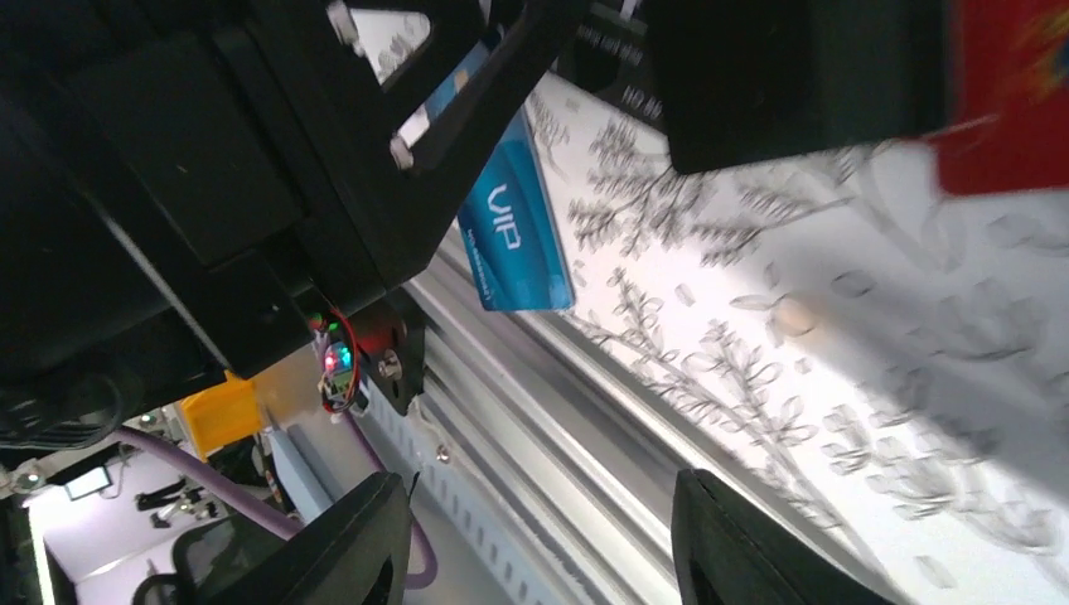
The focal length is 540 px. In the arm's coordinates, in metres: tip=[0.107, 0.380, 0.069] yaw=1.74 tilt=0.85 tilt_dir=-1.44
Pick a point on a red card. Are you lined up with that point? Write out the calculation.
Red card: at (1004, 150)
Spot straight below the gripper: (739, 378)
Error right in the picture ≈ 0.037 m
Error up in the picture ≈ 0.057 m
Picture right, in the arm's axes = (cos(yaw), sin(yaw)) = (cos(1.74), sin(1.74)) = (-0.168, 0.986)
Picture up, in the arm's axes = (-sin(yaw), cos(yaw)) = (-0.986, -0.168)
Move = error right × picture right + error up × picture up = 0.037 × (-0.168, 0.986) + 0.057 × (-0.986, -0.168) = (-0.062, 0.027) m
Target = tip + move = (0.107, 0.380) + (-0.062, 0.027) = (0.045, 0.407) m
Distance to move = √((-0.062)² + 0.027²) = 0.068 m
Lined up (within 0.02 m)? 0.068 ≥ 0.02, so no
